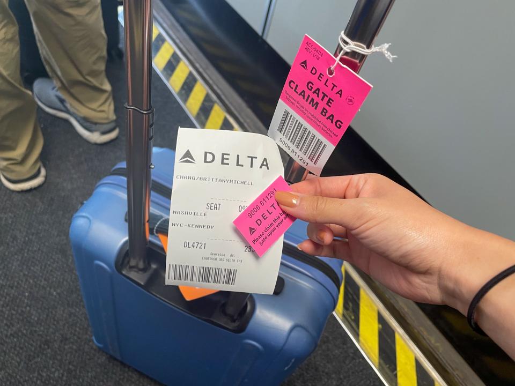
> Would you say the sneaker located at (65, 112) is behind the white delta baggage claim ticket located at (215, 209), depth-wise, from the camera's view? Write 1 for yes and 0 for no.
1
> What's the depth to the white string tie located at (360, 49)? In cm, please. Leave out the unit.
38.3
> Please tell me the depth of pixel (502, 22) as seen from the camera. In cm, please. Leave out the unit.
68.1
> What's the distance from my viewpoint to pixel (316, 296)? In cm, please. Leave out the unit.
60.2
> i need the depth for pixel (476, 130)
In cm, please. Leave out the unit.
76.9
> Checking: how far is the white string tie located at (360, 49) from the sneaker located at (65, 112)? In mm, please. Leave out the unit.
949
